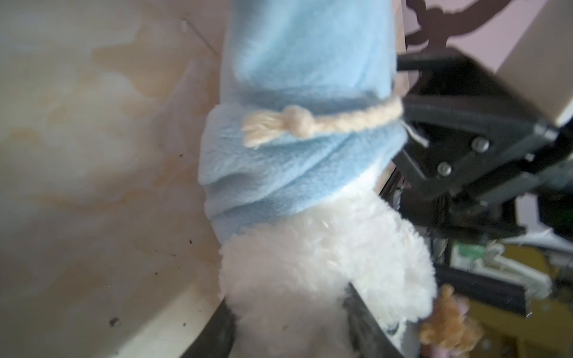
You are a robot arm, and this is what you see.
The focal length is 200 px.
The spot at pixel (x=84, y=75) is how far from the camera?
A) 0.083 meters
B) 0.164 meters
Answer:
A) 0.083 meters
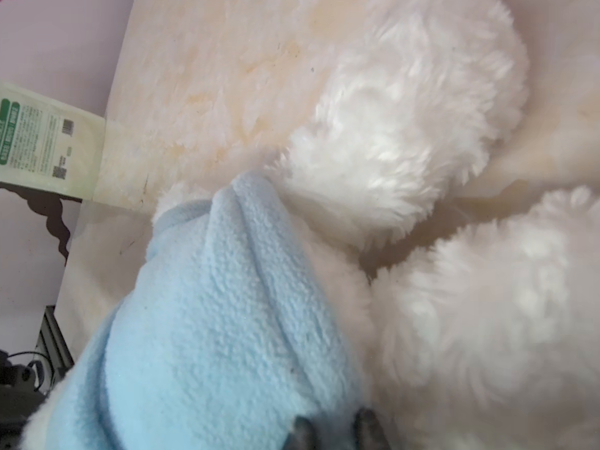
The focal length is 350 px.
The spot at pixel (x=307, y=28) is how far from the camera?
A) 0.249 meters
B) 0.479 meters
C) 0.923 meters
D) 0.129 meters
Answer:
A) 0.249 meters
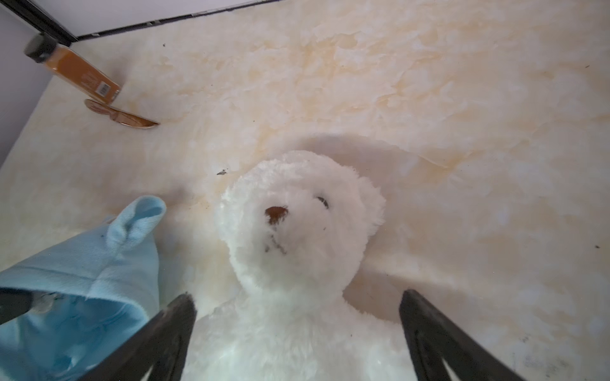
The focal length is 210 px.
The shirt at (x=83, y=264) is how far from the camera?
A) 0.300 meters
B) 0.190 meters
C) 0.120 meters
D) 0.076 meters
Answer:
B) 0.190 meters
